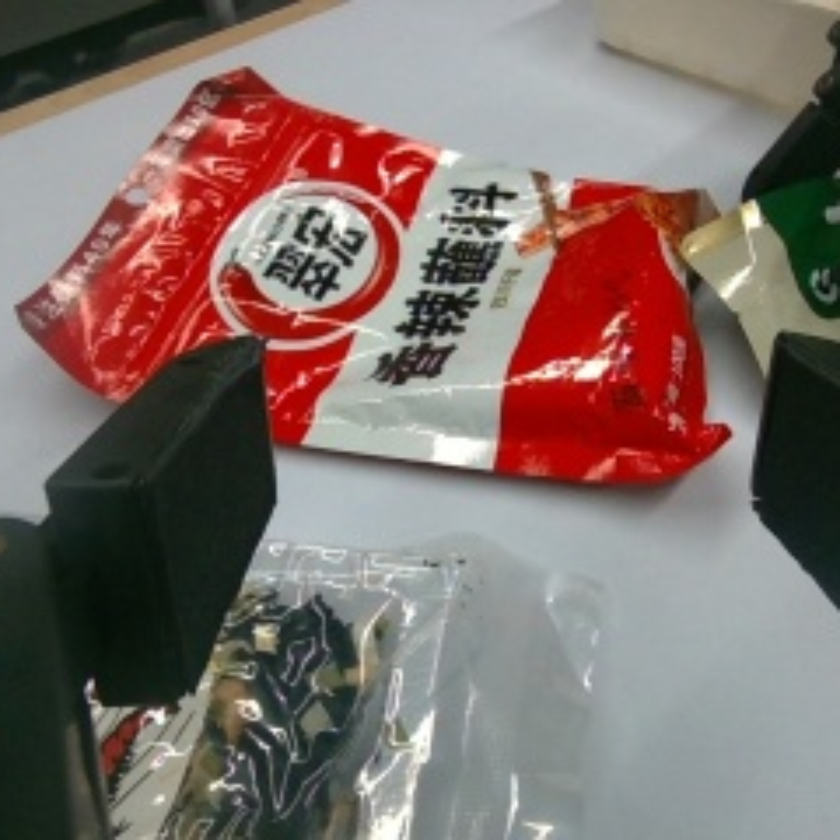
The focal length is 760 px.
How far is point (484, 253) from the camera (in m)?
0.278
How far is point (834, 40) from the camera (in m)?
0.263
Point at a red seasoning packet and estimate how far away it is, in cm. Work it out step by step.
Location: (456, 288)
Endpoints: (101, 213), (700, 372)
Span in the image = √((700 − 101)² + (372 − 213)²) = 620 px
Physical span ≈ 21.0 cm
Depth = focal length × physical span / span in the image = 760 × 21.0 / 620 = 25.7 cm
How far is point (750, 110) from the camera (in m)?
0.360
